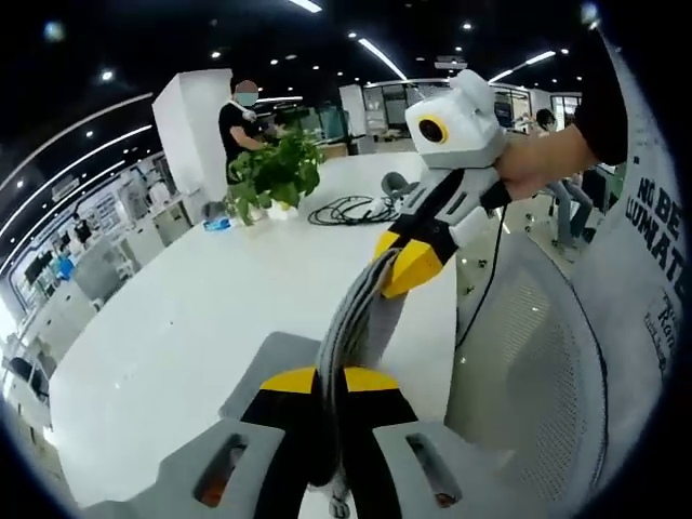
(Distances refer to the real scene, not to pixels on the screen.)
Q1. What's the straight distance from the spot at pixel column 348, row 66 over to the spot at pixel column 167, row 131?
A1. 434.0 cm

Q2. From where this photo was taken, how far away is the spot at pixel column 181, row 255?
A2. 76.8 cm

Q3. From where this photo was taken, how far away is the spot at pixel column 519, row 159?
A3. 14.4 cm

